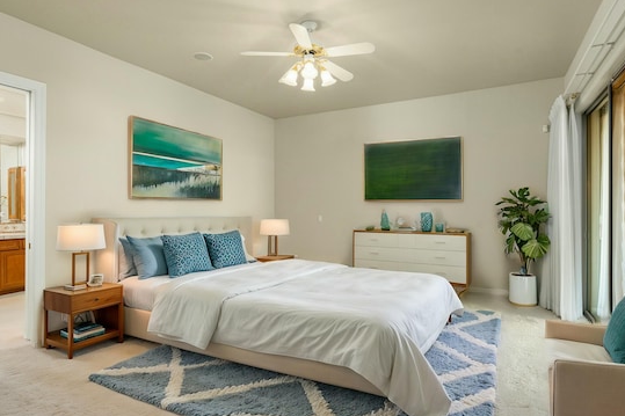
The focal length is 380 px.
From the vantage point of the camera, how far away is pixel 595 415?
5.57 ft

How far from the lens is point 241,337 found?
2715 millimetres

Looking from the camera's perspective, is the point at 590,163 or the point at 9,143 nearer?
the point at 590,163

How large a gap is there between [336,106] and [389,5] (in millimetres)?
2887

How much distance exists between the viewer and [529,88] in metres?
4.82

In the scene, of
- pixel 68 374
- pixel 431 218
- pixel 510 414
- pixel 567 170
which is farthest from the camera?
pixel 431 218

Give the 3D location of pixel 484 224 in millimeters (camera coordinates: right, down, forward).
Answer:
(2297, 216, 5128)

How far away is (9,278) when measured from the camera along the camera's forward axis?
17.6 feet

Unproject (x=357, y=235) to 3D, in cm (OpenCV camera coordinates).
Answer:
(66, 40, 561)

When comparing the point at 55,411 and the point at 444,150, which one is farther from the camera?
the point at 444,150

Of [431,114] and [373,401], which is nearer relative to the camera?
[373,401]

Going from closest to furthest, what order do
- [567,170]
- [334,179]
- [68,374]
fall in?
[68,374], [567,170], [334,179]

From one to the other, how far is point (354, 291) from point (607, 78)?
2.69 m

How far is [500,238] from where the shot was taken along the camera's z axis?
198 inches

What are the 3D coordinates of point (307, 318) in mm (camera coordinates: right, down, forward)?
(-29, 714, 2501)

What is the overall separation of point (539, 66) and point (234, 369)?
4.41 meters

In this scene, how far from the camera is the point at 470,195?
17.1ft

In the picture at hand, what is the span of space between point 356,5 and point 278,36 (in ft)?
2.72

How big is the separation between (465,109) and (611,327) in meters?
3.74

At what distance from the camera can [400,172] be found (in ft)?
18.4

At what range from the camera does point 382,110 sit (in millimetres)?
5741

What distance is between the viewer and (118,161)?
408 cm

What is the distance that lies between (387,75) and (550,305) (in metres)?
3.27
